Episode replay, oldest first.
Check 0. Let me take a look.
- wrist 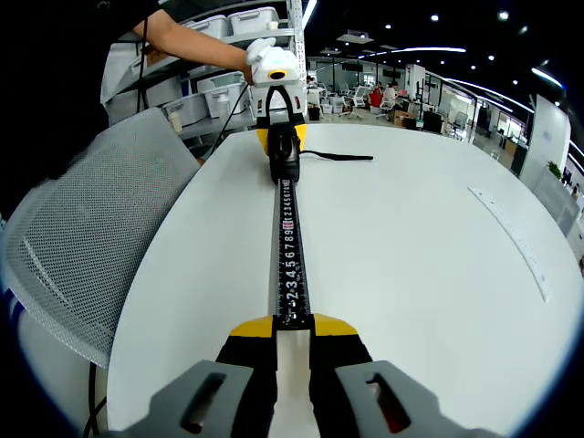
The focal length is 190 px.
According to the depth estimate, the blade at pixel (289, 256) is 17 centimetres from the camera.
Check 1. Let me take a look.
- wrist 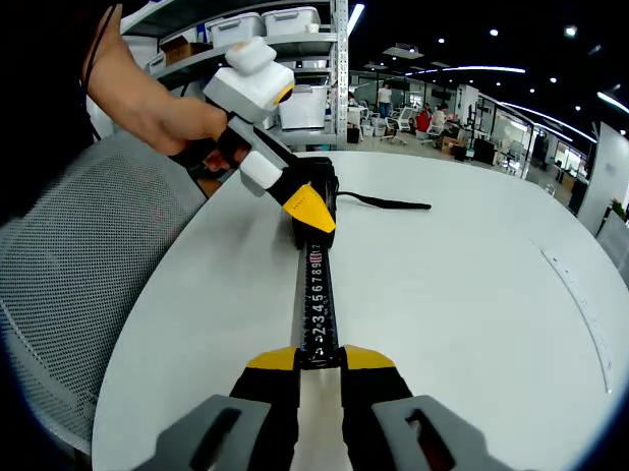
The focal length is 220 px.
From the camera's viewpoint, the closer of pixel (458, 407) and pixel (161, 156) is pixel (458, 407).
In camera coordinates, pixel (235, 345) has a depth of 14 centimetres.
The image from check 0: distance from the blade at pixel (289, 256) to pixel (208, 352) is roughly 11 centimetres
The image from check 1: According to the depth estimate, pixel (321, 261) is 19 centimetres from the camera.
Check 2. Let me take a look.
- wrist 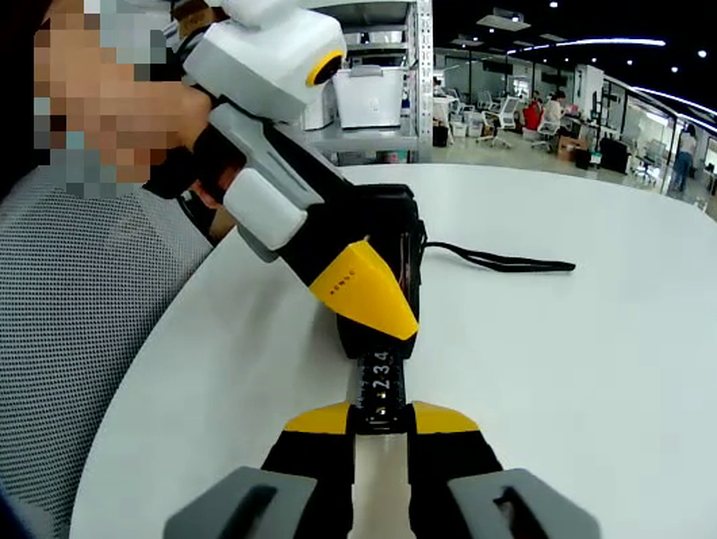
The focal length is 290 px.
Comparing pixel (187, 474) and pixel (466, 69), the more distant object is pixel (466, 69).
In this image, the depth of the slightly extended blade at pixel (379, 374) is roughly 13 centimetres.
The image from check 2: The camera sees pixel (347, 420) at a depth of 9 centimetres.
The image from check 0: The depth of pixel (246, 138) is 52 centimetres.
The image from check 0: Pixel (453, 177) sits 31 centimetres from the camera.
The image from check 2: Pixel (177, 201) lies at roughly 26 centimetres from the camera.
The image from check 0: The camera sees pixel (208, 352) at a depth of 12 centimetres.
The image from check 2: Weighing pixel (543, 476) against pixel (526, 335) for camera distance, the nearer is pixel (543, 476).
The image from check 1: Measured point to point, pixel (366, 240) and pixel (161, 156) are 34 centimetres apart.
